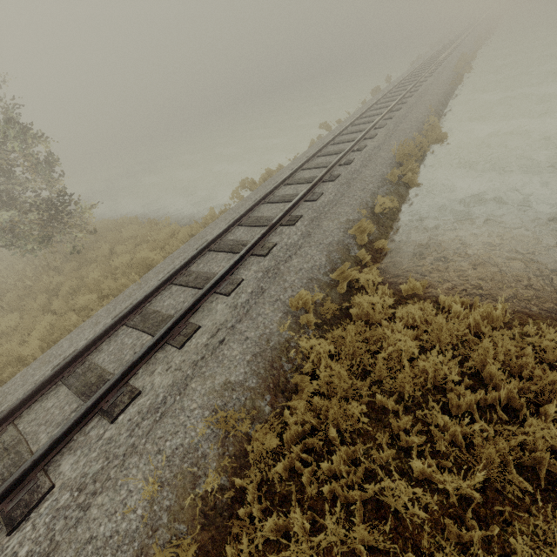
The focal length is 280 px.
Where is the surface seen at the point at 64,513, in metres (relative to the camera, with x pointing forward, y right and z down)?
(3.35, -2.57, 2.83)

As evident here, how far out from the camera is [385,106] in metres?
15.4

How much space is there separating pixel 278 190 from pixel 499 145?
810cm

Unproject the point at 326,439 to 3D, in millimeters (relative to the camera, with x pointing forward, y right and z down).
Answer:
(3732, 647, 2164)

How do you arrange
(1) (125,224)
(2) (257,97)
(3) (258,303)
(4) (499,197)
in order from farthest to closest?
1. (2) (257,97)
2. (1) (125,224)
3. (4) (499,197)
4. (3) (258,303)

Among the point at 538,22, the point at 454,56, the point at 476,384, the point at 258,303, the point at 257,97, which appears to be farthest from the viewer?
the point at 257,97

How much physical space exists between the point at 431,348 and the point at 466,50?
33592 millimetres

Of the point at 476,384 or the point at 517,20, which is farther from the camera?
the point at 517,20

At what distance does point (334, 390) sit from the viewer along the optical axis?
3.94 metres

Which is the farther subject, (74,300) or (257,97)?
(257,97)

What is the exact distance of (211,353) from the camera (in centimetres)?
481

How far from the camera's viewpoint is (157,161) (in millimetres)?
32688

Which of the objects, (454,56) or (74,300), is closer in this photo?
(74,300)

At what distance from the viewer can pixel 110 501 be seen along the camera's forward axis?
3387 millimetres

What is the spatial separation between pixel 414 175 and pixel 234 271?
21.0ft

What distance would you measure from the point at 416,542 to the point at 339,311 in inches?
129

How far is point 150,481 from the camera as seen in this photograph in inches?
129

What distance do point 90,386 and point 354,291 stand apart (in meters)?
5.12

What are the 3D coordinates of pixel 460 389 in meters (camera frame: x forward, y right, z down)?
(3.54, 2.32, 1.41)

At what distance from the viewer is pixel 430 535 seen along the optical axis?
9.09 ft

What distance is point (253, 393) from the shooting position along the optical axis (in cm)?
411
